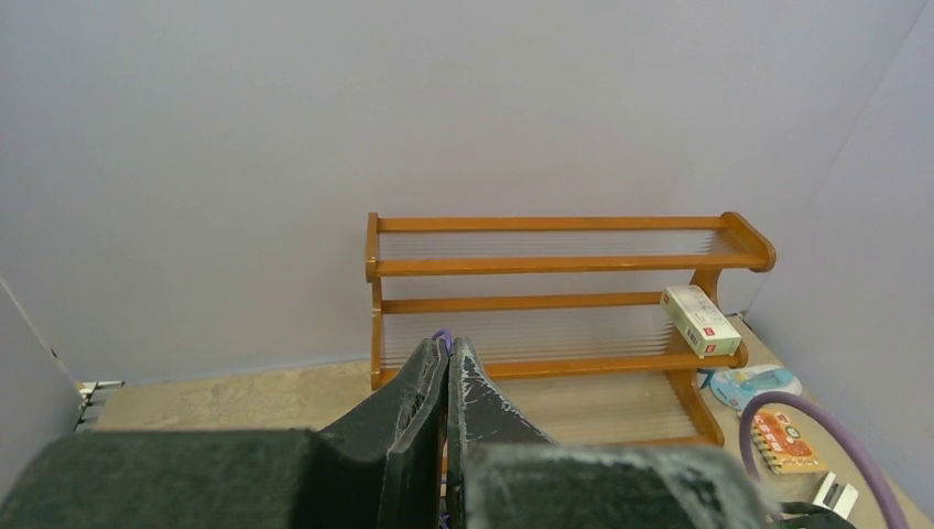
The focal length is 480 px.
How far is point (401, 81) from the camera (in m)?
0.528
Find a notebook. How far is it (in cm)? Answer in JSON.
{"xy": [792, 457], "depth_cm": 68.4}
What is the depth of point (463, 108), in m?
0.563
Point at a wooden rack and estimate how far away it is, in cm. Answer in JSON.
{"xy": [744, 250], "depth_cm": 60.6}
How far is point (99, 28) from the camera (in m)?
0.443
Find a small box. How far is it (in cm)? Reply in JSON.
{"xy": [702, 324], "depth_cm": 63.0}
